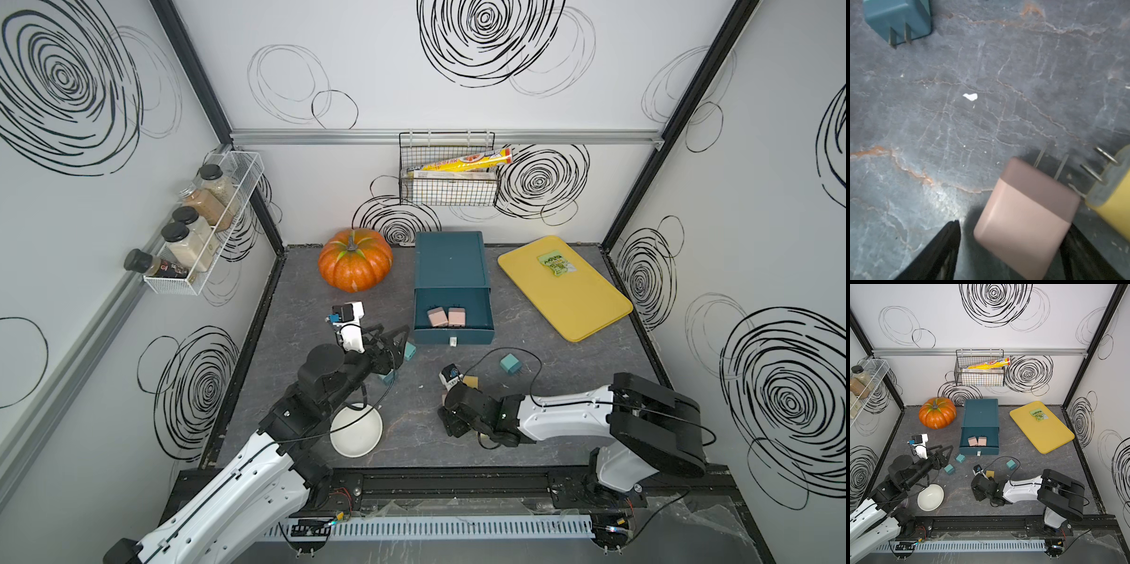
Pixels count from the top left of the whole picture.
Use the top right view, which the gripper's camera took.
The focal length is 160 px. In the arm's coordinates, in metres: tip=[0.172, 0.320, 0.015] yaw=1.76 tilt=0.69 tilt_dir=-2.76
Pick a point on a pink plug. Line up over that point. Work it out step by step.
Pink plug: pixel (1027, 218)
Where the gripper would land: (1009, 228)
Offset right in the picture: about 0.012 m
Offset up in the picture: about 0.010 m
Picture right, in the arm's axes = (cos(yaw), sin(yaw)) = (cos(1.76), sin(1.76)) = (-0.188, 0.982)
Picture up, in the arm's axes = (-sin(yaw), cos(yaw)) = (-0.982, -0.188)
Move = offset right * picture right + offset up * picture up = 0.012 * (-0.188, 0.982) + 0.010 * (-0.982, -0.188) = (-0.012, 0.010) m
Target = tip + move = (0.172, 0.320) + (-0.012, 0.010) = (0.160, 0.330) m
Length of the move = sqrt((-0.012)^2 + 0.010^2) = 0.016 m
Lined up already (within 0.02 m)? 0.016 < 0.02, so yes
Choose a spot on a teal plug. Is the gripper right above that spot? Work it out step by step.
Teal plug: pixel (898, 19)
Where the gripper would land: (1009, 228)
Offset right in the picture: about -0.084 m
Offset up in the picture: about 0.136 m
Picture right, in the arm's axes = (cos(yaw), sin(yaw)) = (cos(1.76), sin(1.76)) = (-0.188, 0.982)
Picture up, in the arm's axes = (-sin(yaw), cos(yaw)) = (-0.982, -0.188)
Move = offset right * picture right + offset up * picture up = -0.084 * (-0.188, 0.982) + 0.136 * (-0.982, -0.188) = (-0.118, -0.108) m
Target = tip + move = (0.172, 0.320) + (-0.118, -0.108) = (0.054, 0.212) m
Length of the move = sqrt((-0.118)^2 + (-0.108)^2) = 0.160 m
Lined up (within 0.02 m)? 0.160 >= 0.02, so no
